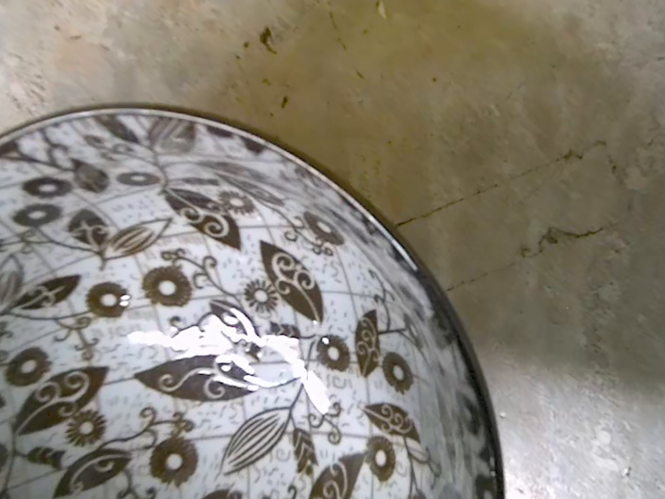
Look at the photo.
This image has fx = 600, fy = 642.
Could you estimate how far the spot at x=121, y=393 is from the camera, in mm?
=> 154 mm
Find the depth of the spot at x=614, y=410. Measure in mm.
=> 138 mm
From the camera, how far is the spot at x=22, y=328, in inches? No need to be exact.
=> 5 in
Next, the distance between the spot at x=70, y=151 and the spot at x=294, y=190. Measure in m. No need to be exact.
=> 0.04 m
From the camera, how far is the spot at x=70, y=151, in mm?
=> 106 mm
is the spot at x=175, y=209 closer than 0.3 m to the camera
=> yes
